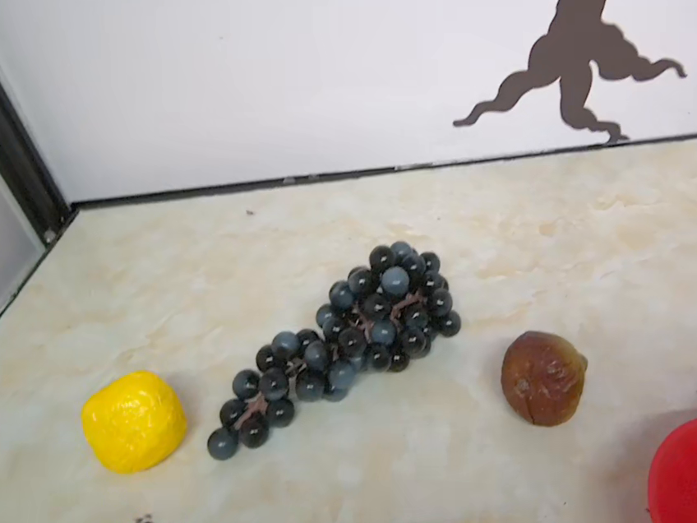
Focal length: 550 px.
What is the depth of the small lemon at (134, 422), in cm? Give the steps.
Real span ≈ 5.3 cm
Opposite edges: (111, 383), (159, 463)
Apparent span = √((159 - 111)² + (463 - 383)²) = 93 px
Depth = focal length × real span / apparent span = 550 × 5.3 / 93 = 31.3 cm
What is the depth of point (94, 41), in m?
0.52
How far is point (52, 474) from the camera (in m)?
0.34
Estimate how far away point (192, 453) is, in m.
0.34
